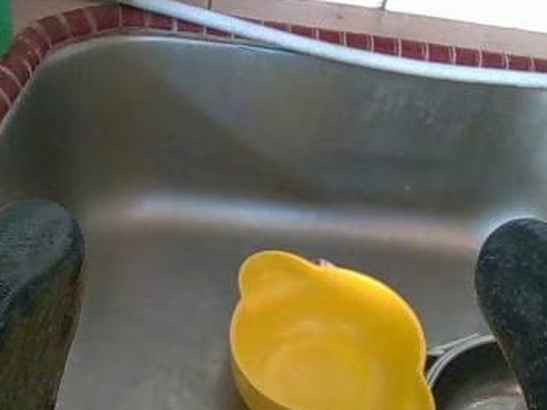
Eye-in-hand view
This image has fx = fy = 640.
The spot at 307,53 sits 16 in from the camera.
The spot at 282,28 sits 17 in from the camera.
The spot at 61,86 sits 14 in from the camera.
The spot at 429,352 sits 16 in from the camera.
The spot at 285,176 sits 18 in from the camera.
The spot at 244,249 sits 18 in from the camera.
